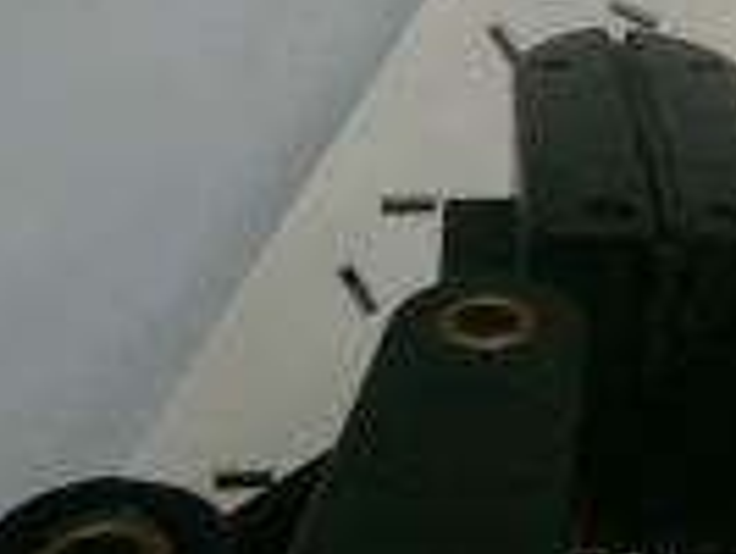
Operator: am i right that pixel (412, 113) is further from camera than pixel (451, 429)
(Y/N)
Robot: Y
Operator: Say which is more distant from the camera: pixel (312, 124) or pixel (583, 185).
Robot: pixel (312, 124)
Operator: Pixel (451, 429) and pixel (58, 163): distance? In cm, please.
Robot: 15.5
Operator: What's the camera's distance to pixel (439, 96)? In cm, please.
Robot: 17.3
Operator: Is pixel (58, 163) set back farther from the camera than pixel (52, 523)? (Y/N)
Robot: Y
